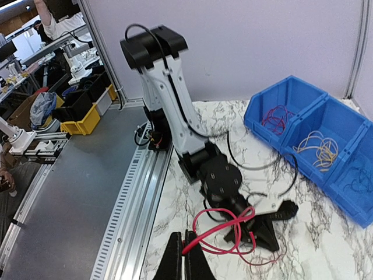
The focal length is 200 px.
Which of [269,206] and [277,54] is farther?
[277,54]

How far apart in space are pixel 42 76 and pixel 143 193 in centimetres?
360.3

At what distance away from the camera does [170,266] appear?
0.063 m

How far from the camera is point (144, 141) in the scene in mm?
679

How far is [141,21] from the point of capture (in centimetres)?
65.1

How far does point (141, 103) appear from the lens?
86.1 cm

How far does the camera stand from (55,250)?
435mm

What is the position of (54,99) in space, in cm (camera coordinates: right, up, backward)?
(-96.1, 29.0, -129.5)

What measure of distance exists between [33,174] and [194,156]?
2.448ft

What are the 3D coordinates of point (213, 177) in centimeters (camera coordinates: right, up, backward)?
(4.9, -6.0, -30.3)

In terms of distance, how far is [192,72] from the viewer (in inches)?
30.31

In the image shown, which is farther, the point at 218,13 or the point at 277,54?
the point at 277,54

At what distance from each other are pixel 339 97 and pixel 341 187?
50.9cm

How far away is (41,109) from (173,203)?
1315 millimetres

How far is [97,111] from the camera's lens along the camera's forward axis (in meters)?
0.824

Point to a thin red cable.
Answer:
(233, 228)

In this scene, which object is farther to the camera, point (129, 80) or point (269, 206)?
point (129, 80)

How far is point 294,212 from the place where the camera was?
26.8 centimetres
